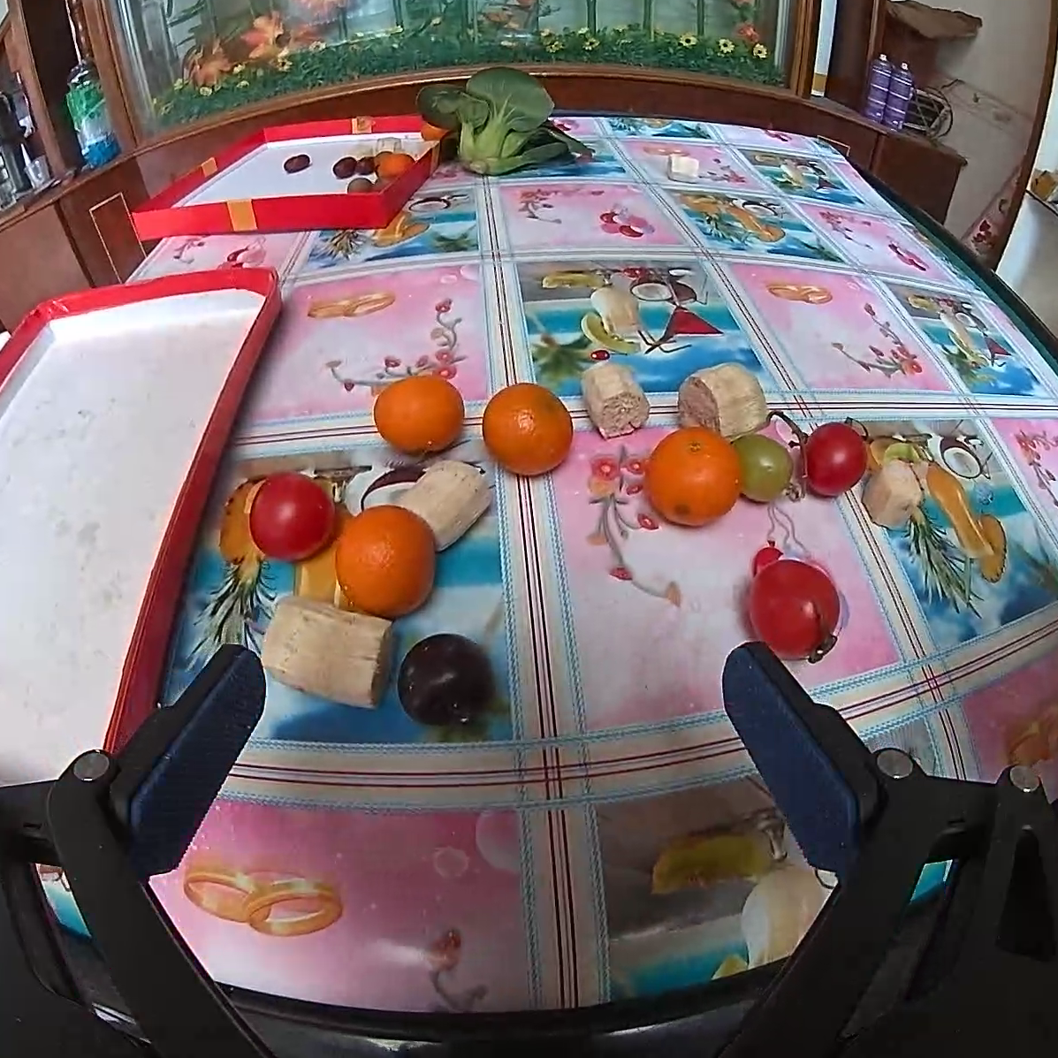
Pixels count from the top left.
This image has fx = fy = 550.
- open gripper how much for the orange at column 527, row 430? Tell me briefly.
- roughly 3 centimetres
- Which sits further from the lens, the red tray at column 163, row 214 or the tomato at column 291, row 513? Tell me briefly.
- Looks like the red tray.
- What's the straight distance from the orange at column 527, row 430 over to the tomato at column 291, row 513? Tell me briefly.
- Looks like 9 centimetres.
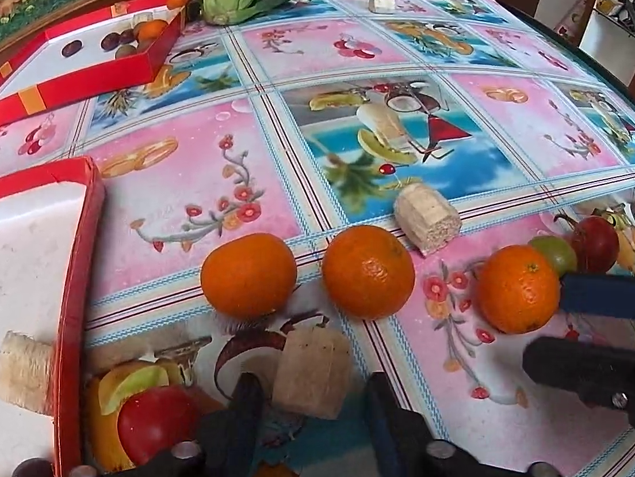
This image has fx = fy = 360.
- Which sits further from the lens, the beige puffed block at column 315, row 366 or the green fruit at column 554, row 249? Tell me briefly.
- Looks like the green fruit.
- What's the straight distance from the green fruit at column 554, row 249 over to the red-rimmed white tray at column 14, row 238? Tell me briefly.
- Looks like 29 centimetres.
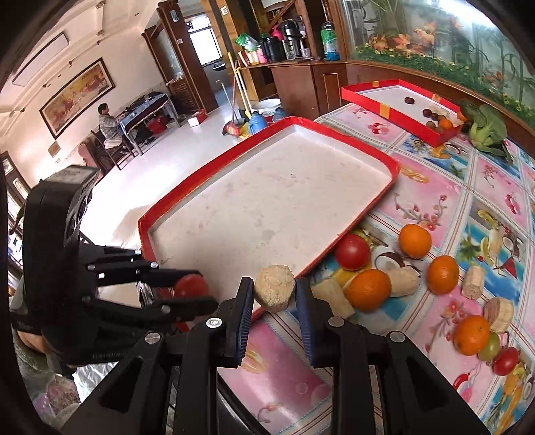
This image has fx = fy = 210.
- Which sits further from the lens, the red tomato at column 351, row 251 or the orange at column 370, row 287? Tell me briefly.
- Looks like the red tomato.
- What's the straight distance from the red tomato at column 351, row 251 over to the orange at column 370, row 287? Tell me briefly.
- Looks like 4 centimetres.
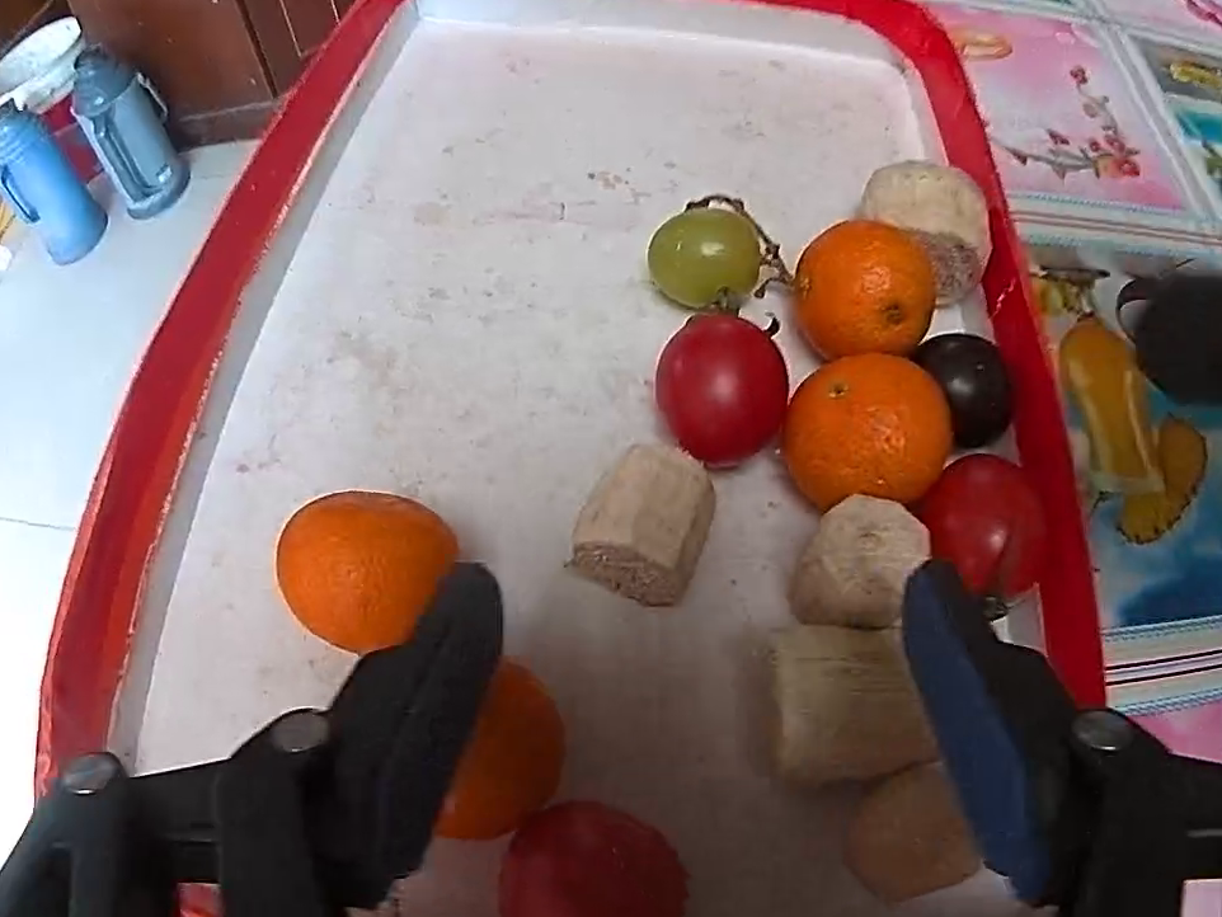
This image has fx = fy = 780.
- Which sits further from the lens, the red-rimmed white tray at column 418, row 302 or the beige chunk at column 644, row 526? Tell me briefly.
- Looks like the red-rimmed white tray.
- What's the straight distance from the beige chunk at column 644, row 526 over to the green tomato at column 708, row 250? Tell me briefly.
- Looks like 7 centimetres.
